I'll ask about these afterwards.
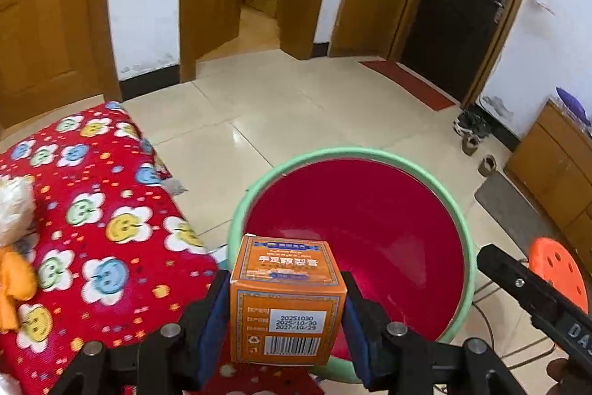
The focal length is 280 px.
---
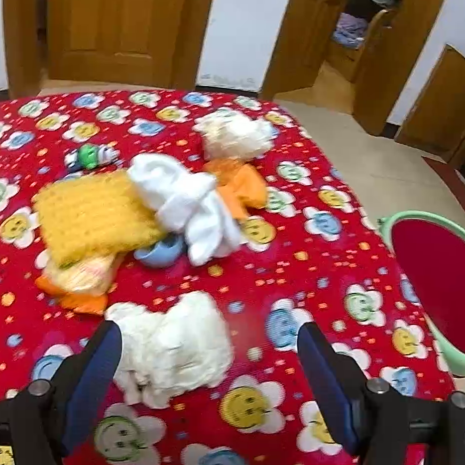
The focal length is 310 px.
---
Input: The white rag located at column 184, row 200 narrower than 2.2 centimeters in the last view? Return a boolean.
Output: False
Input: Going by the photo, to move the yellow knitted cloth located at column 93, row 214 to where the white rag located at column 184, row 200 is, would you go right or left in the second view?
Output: Right
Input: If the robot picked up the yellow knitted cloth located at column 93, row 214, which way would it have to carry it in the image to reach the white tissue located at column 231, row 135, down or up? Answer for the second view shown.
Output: Up
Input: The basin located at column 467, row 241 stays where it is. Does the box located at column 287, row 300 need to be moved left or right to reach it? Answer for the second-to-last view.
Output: Right
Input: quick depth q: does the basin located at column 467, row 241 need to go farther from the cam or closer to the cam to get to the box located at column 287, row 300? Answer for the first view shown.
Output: Closer
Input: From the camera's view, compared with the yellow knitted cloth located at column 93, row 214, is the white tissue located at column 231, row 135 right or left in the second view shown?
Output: Right
